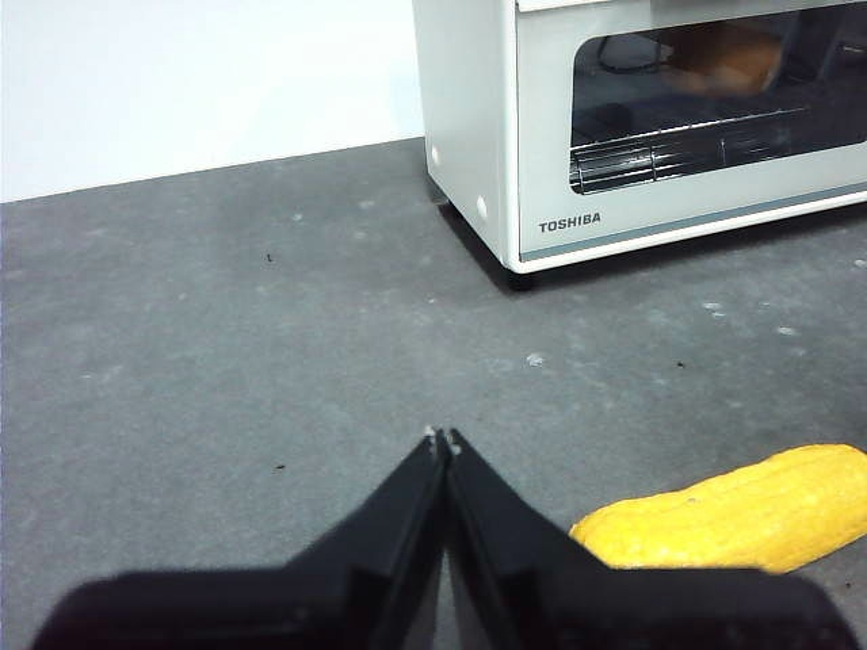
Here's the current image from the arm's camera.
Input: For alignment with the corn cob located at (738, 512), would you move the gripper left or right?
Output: Right
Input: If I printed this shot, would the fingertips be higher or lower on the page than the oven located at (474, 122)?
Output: Lower
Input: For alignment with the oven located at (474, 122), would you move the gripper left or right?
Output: Right
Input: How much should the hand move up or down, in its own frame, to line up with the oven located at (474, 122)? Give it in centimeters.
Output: Up 5.5 cm
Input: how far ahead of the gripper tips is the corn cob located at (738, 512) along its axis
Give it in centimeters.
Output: Roughly 6.3 cm
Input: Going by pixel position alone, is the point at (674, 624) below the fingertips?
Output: Yes
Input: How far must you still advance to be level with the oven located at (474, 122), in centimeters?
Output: Roughly 30.3 cm
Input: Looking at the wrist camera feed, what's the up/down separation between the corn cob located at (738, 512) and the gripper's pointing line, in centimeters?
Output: Down 5.8 cm
